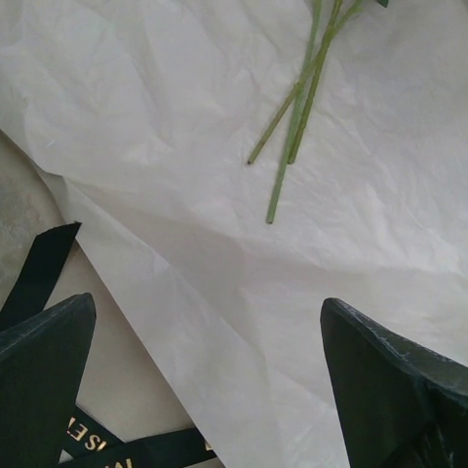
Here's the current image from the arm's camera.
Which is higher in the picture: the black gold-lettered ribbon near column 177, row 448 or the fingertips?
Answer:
The fingertips.
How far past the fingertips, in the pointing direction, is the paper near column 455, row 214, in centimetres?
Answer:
19.6 centimetres.
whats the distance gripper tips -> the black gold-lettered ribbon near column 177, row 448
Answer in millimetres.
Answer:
185 millimetres.
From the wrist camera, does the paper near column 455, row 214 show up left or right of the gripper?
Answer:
Right.
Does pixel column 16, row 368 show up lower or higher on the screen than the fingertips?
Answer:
Lower.
